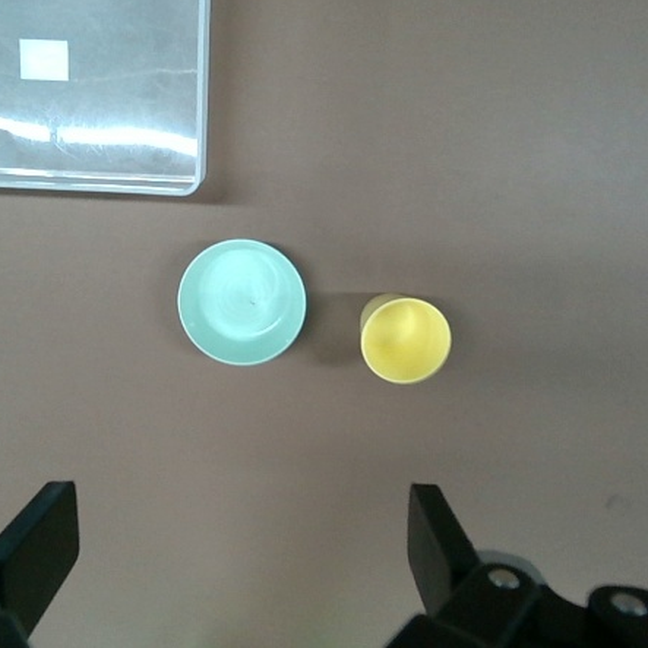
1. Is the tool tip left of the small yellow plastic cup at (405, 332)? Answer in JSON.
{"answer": true}
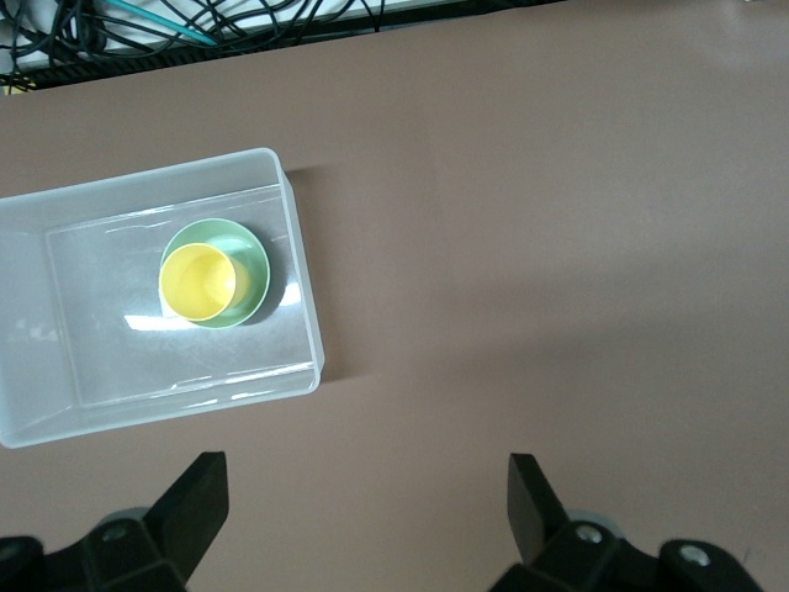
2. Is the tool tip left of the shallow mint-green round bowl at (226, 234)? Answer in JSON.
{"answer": false}
